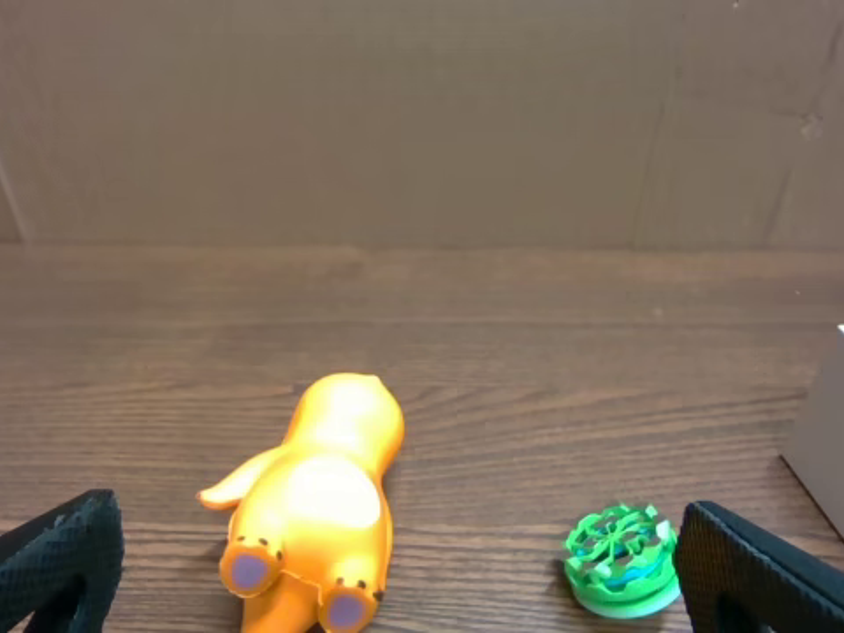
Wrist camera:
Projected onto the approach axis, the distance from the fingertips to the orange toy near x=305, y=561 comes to eight centimetres.
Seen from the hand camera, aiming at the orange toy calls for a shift down.
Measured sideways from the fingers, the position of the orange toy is four centimetres left.
